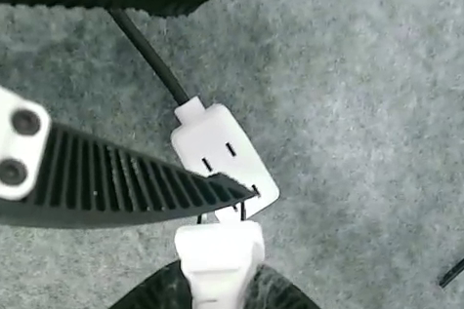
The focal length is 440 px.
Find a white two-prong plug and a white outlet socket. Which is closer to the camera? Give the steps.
White two-prong plug: pixel (217, 259), depth ≈ 11.1 cm
White outlet socket: pixel (220, 152), depth ≈ 19.0 cm
Depths: 11.1 < 19.0
Closer: white two-prong plug
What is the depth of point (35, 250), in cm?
21.0
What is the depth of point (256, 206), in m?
0.200
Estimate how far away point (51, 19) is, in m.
0.185
